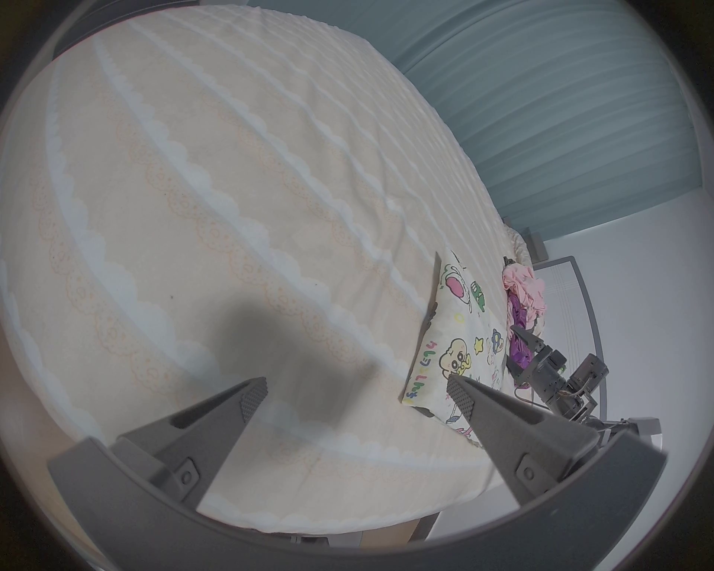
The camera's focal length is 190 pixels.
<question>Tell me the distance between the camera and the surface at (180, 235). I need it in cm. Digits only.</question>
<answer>8.4</answer>
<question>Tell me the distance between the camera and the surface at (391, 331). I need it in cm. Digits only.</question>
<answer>17.2</answer>
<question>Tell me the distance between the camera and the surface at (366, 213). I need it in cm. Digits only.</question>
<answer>19.0</answer>
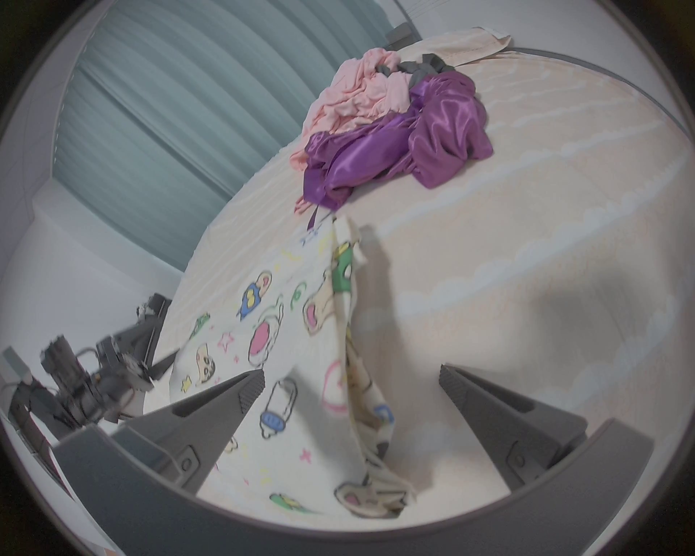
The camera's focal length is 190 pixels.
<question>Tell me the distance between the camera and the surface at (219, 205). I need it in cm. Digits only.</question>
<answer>143.6</answer>
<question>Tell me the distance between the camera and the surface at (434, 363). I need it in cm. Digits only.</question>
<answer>9.1</answer>
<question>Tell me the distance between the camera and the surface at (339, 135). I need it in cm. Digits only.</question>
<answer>24.4</answer>
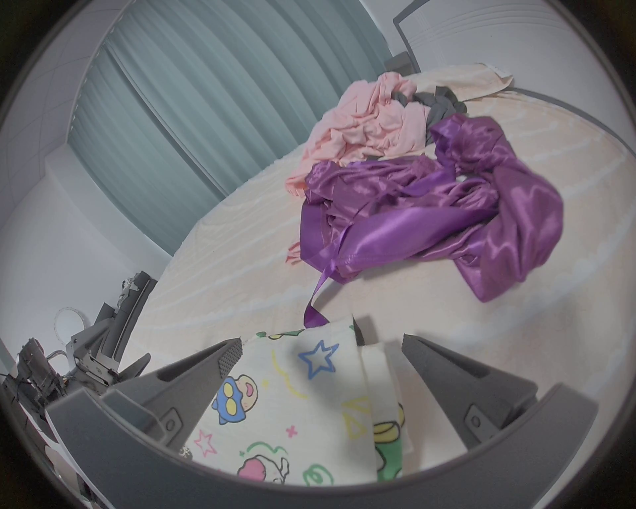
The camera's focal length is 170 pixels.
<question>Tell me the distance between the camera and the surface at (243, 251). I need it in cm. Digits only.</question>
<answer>32.7</answer>
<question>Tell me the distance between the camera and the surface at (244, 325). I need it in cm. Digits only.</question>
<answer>18.9</answer>
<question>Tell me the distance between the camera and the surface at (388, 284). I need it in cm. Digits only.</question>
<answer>13.4</answer>
